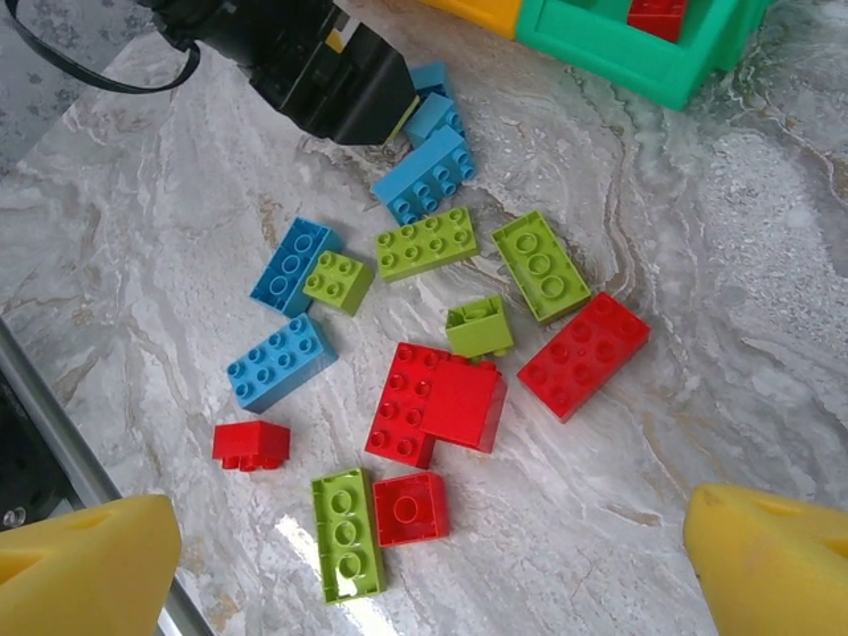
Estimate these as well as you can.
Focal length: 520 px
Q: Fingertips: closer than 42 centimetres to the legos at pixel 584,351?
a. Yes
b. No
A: a.
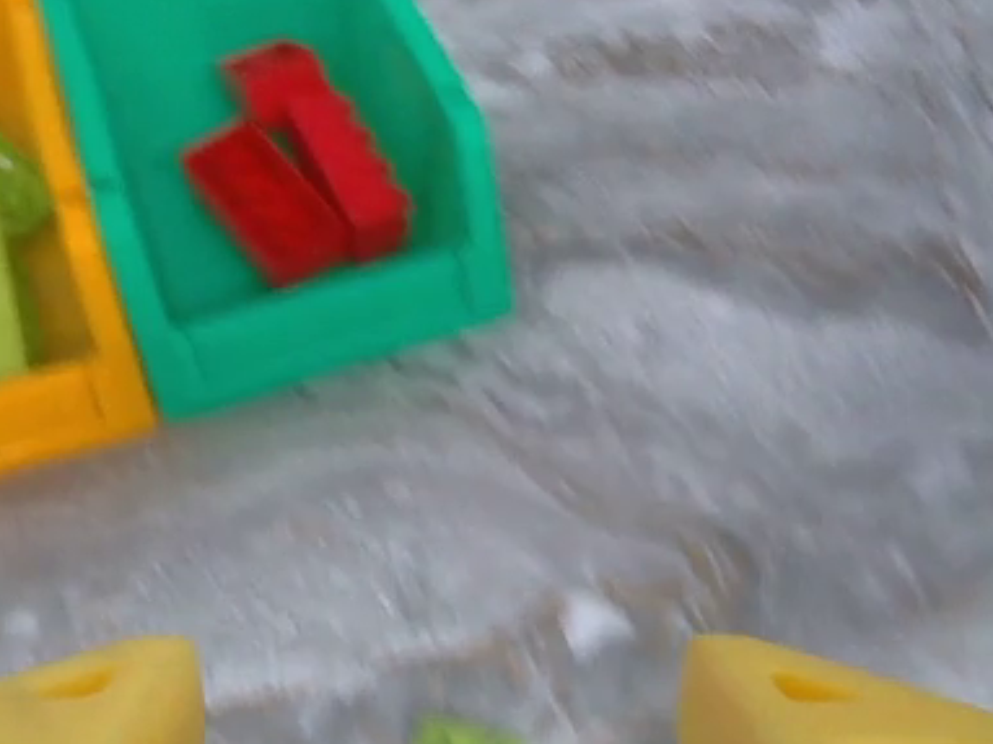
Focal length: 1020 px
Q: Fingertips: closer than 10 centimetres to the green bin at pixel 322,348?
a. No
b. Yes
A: a.
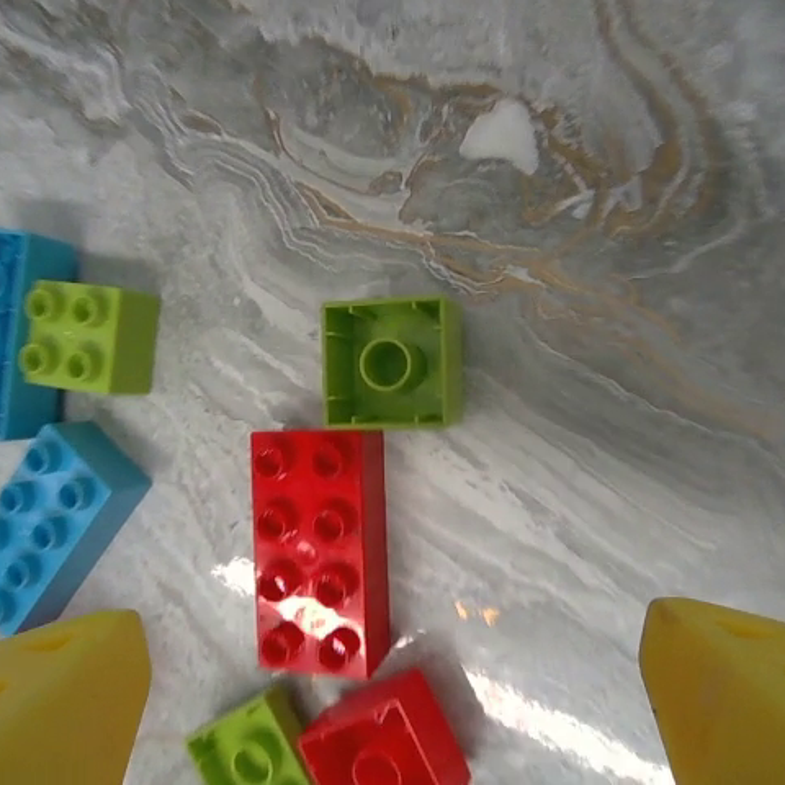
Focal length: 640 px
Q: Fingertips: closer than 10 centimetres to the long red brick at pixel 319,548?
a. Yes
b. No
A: a.
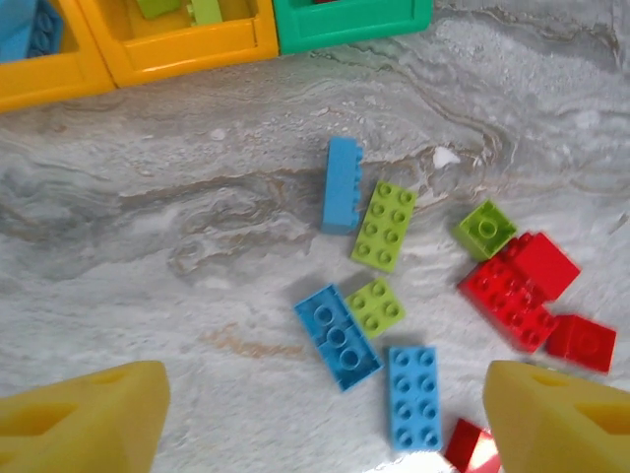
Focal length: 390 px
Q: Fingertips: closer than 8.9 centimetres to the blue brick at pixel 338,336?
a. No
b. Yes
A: a.
